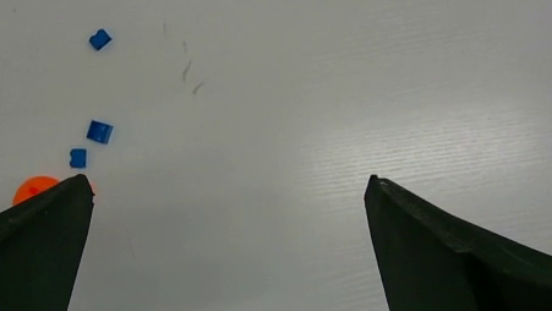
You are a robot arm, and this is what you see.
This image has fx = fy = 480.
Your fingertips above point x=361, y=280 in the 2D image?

Yes.

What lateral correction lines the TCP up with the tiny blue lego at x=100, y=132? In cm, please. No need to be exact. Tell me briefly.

11 centimeters left or so.

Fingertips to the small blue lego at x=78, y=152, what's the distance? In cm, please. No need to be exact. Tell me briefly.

27 centimeters, roughly.

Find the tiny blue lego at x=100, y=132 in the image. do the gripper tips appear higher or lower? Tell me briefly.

The gripper tips are lower in the image.

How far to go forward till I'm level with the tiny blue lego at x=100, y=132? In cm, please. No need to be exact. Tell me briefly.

Close to 17 centimeters.

